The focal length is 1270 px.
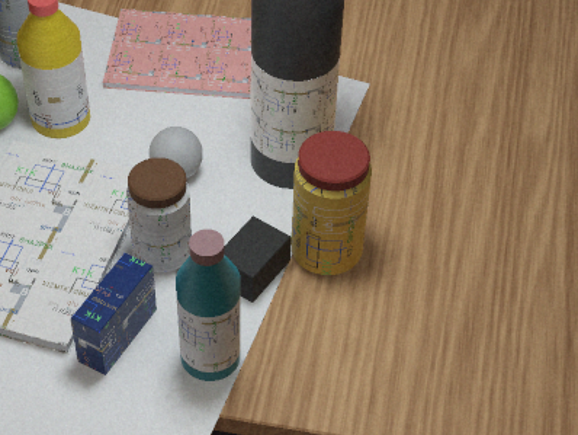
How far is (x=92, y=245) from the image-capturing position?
4.151ft

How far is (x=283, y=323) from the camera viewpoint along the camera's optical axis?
123.0 cm

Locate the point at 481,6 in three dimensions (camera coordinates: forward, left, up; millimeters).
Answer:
(1545, -233, 255)

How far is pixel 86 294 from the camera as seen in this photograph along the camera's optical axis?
1225 mm

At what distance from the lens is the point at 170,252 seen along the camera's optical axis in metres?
1.24

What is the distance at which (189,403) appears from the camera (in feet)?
3.82

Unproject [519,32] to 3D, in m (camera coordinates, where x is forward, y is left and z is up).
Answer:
(1.516, -0.274, 0.219)

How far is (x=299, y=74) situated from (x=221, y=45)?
274 millimetres

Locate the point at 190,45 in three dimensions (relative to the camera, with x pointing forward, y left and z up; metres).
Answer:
(1.468, 0.113, 0.198)

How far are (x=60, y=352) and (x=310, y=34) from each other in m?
0.38

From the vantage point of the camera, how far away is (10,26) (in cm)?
139.6

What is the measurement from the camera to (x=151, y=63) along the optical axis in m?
1.45

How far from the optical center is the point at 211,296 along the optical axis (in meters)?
1.09

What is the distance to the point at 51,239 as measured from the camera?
1.27 meters
